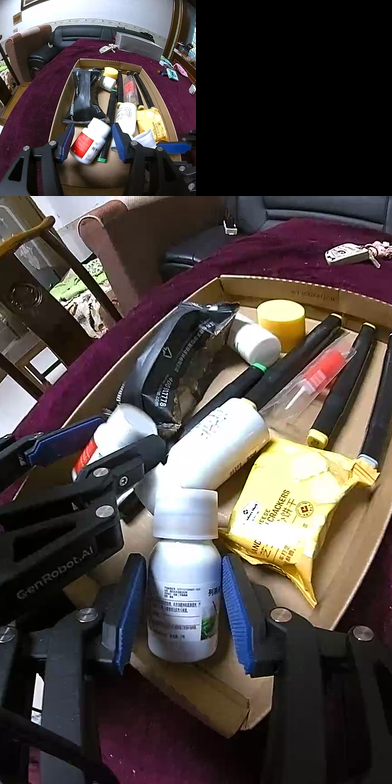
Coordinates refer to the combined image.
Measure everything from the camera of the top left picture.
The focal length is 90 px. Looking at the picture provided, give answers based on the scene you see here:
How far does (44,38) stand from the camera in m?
1.082

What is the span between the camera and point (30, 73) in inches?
40.16

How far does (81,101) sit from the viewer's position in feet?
0.444

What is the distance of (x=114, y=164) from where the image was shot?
107 mm

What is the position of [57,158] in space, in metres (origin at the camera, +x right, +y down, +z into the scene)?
(-0.032, 0.047, 0.056)

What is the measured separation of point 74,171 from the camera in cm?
9.3

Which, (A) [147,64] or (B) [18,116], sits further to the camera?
(A) [147,64]

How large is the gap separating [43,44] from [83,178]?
5.340 ft

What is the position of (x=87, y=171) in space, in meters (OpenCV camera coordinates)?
(-0.012, 0.100, 0.096)

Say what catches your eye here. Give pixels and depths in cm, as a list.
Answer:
- yellow cracker pack [151,125]: 13.0 cm
- black packet [83,96]: 13.8 cm
- silver box [138,45]: 41.5 cm
- yellow-capped bottle [109,78]: 19.5 cm
- open cardboard box [107,62]: 25.3 cm
- red label [86,144]: 9.2 cm

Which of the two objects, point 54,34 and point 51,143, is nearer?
point 51,143

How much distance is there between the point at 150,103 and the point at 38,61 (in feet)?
4.002

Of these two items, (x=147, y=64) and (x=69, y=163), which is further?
(x=147, y=64)

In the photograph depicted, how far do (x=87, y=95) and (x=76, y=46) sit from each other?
38.6 centimetres

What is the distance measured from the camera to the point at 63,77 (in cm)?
22.7

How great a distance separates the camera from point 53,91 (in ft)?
0.622

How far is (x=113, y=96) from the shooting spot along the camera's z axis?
0.590 feet

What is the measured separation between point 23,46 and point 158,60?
1.365 metres
